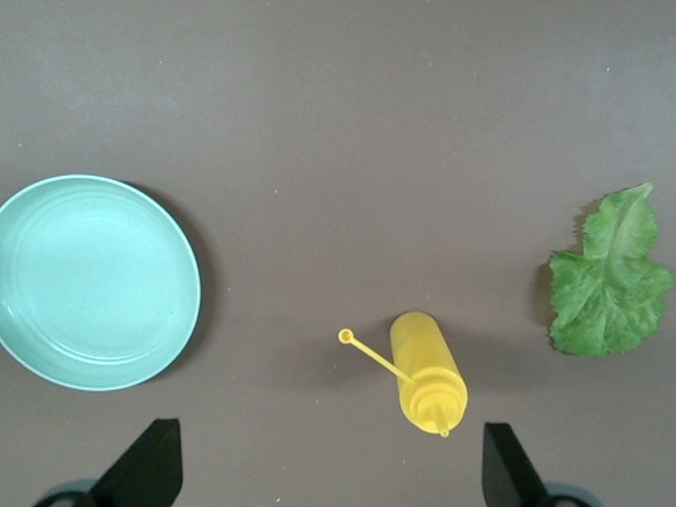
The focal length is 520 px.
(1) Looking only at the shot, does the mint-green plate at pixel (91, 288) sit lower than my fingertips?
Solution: No.
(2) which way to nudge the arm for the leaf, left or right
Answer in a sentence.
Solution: The leaf is positioned to the gripper's right.
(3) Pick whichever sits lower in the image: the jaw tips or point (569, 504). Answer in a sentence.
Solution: In the image, point (569, 504) appears lower than the jaw tips.
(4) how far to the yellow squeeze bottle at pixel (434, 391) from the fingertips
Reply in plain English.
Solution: Distance from the fingertips to the yellow squeeze bottle at pixel (434, 391): 19.6 cm.
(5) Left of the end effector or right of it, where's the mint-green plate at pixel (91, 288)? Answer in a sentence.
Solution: In the photo, the mint-green plate is found to the left of the gripper.
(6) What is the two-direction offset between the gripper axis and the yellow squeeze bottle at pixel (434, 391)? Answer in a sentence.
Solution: The alignment correction needed for the yellow squeeze bottle at pixel (434, 391) in the gripper's frame is 5.6 cm right and 6.0 cm down.
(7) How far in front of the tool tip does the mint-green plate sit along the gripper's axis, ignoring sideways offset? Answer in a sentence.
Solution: The gripper's remaining advance to be level with the mint-green plate is 31.6 cm.
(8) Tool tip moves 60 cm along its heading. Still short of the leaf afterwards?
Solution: No
